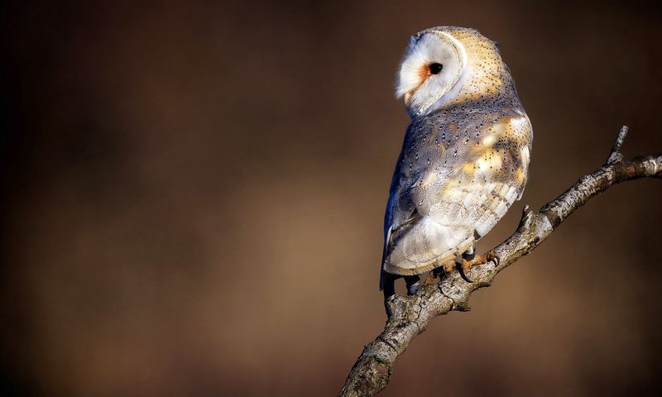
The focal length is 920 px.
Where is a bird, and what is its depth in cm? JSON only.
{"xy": [452, 155], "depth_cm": 103.8}
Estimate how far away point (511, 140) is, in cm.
107.1
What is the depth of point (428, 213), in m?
1.011
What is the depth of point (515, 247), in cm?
103.4
